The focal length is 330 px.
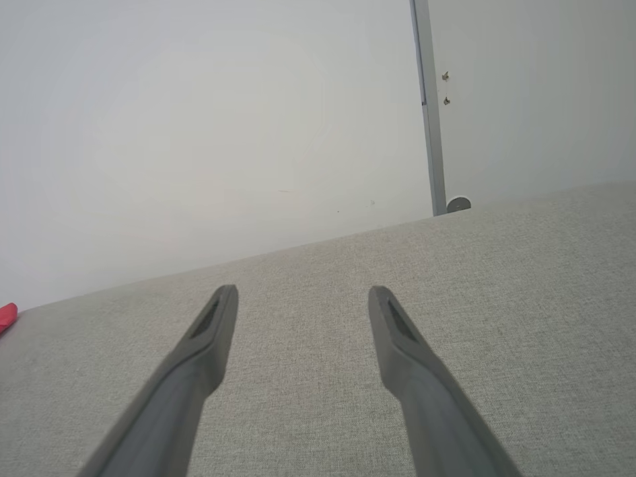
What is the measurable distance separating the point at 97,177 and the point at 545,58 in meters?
0.765

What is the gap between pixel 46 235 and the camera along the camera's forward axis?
632 millimetres

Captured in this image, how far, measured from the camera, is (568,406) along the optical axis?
0.189 metres

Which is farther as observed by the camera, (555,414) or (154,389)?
(555,414)

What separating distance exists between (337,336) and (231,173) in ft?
1.299

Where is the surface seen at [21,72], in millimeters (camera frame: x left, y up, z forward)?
(482, 270, 492)

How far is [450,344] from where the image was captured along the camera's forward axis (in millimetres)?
240

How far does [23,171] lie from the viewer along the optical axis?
569 mm

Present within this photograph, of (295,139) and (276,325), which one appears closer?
(276,325)

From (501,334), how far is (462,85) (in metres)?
0.435

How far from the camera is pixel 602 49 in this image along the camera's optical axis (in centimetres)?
49.9

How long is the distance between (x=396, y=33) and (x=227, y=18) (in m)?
0.244

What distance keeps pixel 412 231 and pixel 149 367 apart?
1.005 ft

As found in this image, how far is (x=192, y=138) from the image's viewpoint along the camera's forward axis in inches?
21.43

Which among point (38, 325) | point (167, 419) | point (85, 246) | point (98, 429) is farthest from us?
point (85, 246)

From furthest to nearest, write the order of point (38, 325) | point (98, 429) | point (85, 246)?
point (85, 246) → point (38, 325) → point (98, 429)

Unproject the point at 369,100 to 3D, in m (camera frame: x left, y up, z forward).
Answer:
(-0.078, 0.212, 0.515)

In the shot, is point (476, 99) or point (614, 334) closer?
point (614, 334)

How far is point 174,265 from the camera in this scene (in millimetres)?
664

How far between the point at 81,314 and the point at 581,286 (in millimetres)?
567

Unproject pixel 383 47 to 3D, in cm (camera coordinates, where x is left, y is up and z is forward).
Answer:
(-9.4, 27.6, 48.1)

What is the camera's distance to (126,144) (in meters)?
0.548

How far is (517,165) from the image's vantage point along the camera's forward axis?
590 millimetres
